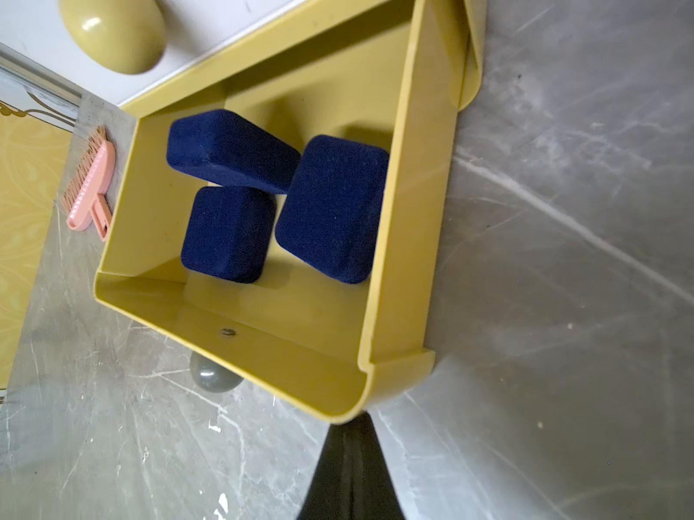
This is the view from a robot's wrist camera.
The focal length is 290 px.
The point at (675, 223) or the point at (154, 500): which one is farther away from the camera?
the point at (154, 500)
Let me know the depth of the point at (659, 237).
roughly 9.9 centimeters
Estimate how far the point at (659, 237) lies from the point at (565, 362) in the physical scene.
roughly 5.0 centimeters
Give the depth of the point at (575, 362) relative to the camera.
roughly 10.4 centimeters
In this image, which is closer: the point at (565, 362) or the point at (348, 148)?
the point at (565, 362)
